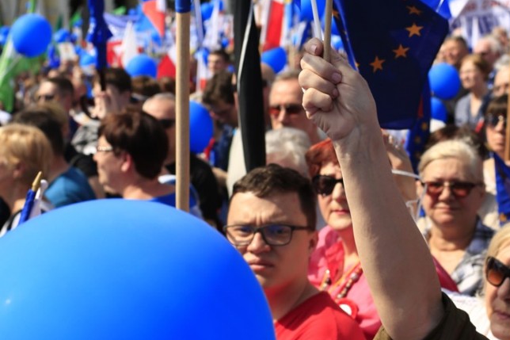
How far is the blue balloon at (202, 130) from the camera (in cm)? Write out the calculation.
Edge pixels: (199, 102), (200, 153)
Physical size ≈ 32.3 cm
Size in pixels = √((200 - 199)² + (153 - 102)²) = 51 px
Focal length ≈ 910 px
Depth = focal length · physical size / size in pixels = 910 · 32.3 / 51 = 576.3 cm
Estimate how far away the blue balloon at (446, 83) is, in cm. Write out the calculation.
Edge pixels: (444, 62), (444, 100)
Physical size ≈ 32.3 cm
Size in pixels = 100 - 62 = 38 px
Depth = focal length · physical size / size in pixels = 910 · 32.3 / 38 = 773.5 cm
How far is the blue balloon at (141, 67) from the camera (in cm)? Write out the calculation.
Edge pixels: (124, 67), (157, 67)
Physical size ≈ 33.5 cm
Size in pixels = 157 - 124 = 33 px
Depth = focal length · physical size / size in pixels = 910 · 33.5 / 33 = 923.8 cm
